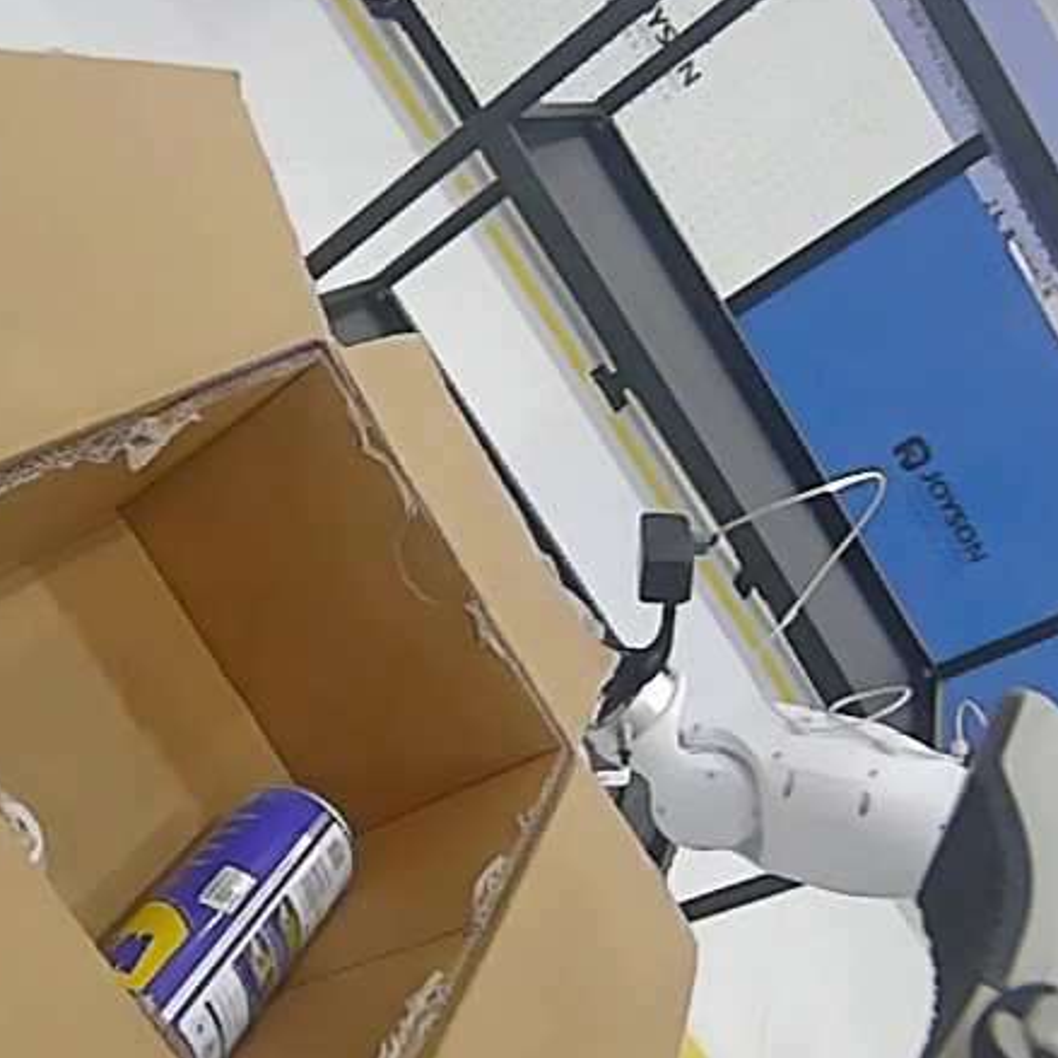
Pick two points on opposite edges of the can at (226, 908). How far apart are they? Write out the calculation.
True size ≈ 6.3 cm
Opposite edges: (175, 865), (292, 963)
Size in pixels = √((292 - 175)² + (963 - 865)²) = 153 px
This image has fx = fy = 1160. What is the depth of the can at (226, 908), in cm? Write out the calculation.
Depth = focal length × true size / size in pixels = 1160 × 6.3 / 153 = 47.8 cm
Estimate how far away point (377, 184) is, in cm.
269.8
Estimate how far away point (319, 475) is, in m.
0.558
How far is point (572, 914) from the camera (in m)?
0.494
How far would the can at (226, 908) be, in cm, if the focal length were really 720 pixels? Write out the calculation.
Depth = focal length × true size / size in pixels = 720 × 6.3 / 153 = 29.6 cm
